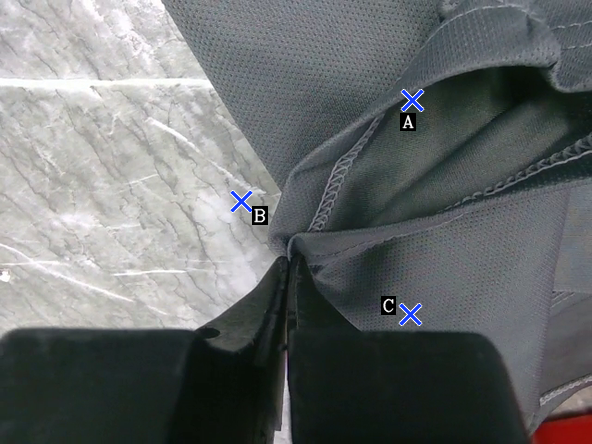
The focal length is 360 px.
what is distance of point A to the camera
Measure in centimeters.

11 cm

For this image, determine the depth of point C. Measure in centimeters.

14 cm

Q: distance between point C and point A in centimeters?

8 cm

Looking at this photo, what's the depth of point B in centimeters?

14 cm

